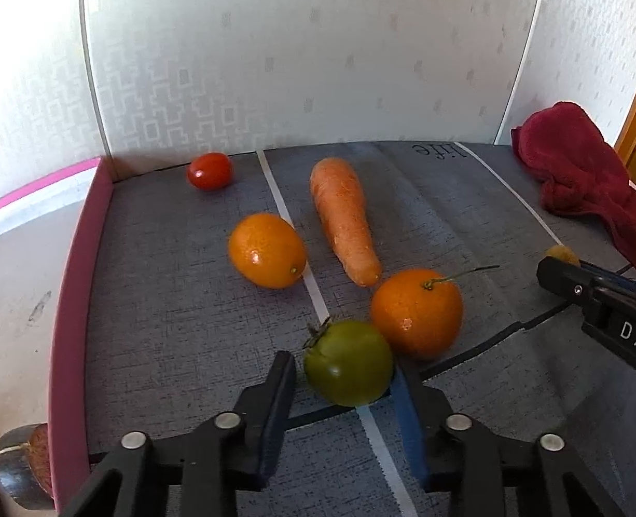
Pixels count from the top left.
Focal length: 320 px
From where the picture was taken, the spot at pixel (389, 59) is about 21.9 cm away.
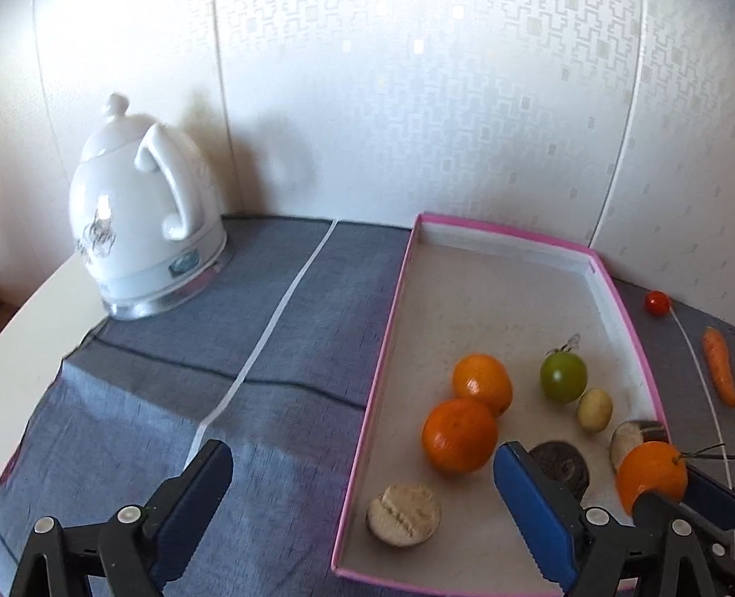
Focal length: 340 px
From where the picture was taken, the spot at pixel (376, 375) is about 17.3 cm away.
